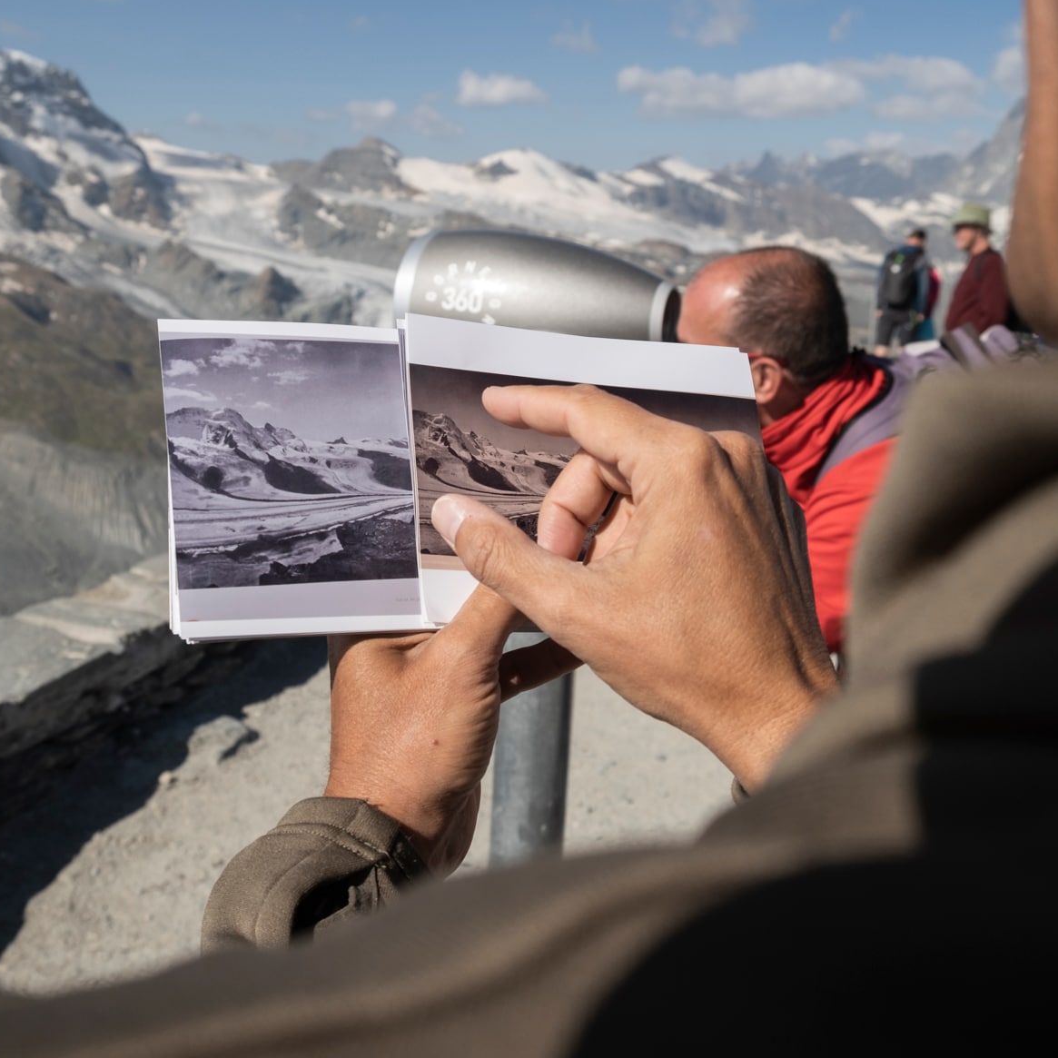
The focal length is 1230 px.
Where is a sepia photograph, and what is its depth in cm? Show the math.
Pixel: (528, 452)
Endpoints: (416, 466), (729, 347)
Size in pixels = sqrt((729 - 416)^2 + (466 - 347)^2) = 335 px
Actual size ≈ 13.1 cm
Distance from the camera = focal length * actual size / size in pixels = 1230 * 13.1 / 335 = 48.1 cm
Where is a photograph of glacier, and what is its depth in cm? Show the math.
Pixel: (515, 452)
Endpoints: (418, 466), (756, 407)
Size in pixels = sqrt((756 - 418)^2 + (466 - 407)^2) = 343 px
Actual size ≈ 13.4 cm
Distance from the camera = focal length * actual size / size in pixels = 1230 * 13.4 / 343 = 48.1 cm
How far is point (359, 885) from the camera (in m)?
0.412
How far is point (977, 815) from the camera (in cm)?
17.3
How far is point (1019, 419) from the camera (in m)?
0.184
